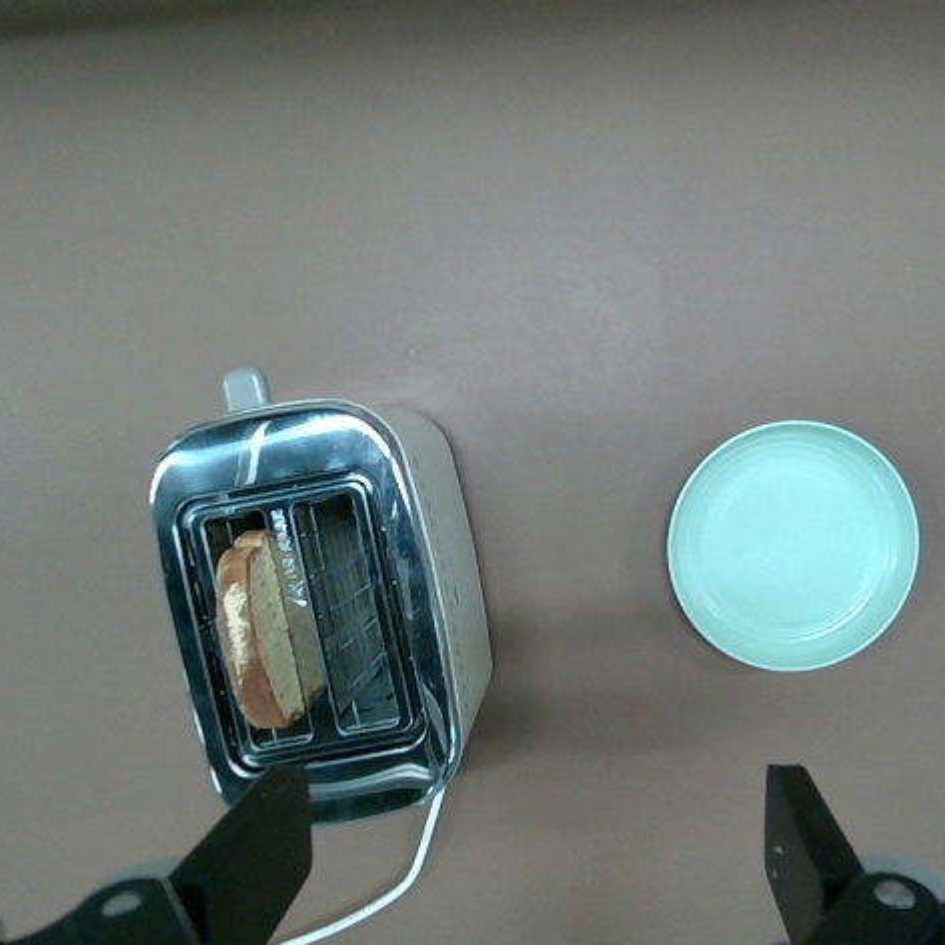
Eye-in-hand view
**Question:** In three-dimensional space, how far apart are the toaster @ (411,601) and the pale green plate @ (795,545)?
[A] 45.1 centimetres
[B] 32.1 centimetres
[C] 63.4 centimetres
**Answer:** B

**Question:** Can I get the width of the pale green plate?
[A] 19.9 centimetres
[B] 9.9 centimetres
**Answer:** A

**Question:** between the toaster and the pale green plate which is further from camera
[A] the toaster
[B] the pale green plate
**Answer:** B

